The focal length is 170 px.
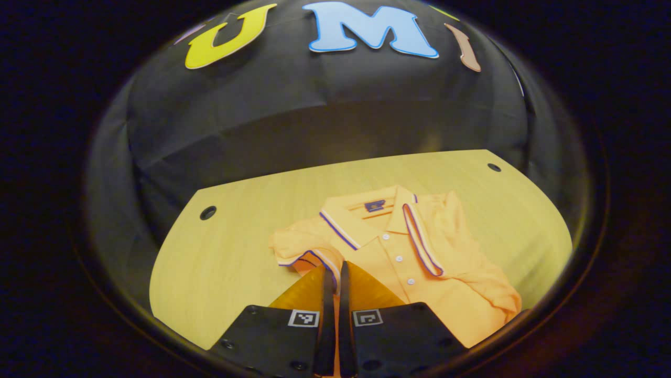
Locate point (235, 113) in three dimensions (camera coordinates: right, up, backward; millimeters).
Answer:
(-348, 314, -449)

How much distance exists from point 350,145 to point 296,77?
33.0cm

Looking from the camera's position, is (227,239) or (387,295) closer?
(387,295)

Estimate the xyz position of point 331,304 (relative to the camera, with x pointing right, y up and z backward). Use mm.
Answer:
(-2, -72, -76)

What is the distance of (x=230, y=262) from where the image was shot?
0.306m

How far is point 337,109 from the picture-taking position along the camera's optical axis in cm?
48.5

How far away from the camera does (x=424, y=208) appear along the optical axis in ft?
1.140

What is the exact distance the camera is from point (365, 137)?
55.3 centimetres

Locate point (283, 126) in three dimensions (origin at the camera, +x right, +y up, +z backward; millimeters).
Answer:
(-170, 252, -505)

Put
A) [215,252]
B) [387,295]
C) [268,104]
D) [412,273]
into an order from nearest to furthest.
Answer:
[387,295]
[412,273]
[215,252]
[268,104]

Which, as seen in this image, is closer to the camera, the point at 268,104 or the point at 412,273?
the point at 412,273

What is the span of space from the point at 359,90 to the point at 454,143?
0.466m

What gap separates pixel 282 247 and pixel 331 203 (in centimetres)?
21.4

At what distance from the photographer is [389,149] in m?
0.586

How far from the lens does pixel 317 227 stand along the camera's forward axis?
14.66 inches

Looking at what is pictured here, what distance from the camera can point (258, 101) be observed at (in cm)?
43.9

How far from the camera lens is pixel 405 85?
42.5cm

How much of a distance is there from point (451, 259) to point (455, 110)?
615 millimetres

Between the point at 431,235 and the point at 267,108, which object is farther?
the point at 267,108

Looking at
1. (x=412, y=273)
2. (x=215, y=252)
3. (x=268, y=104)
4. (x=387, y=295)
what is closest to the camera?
(x=387, y=295)

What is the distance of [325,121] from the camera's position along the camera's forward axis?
20.05 inches

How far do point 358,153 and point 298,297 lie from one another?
0.572m

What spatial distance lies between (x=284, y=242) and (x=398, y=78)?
0.621 metres
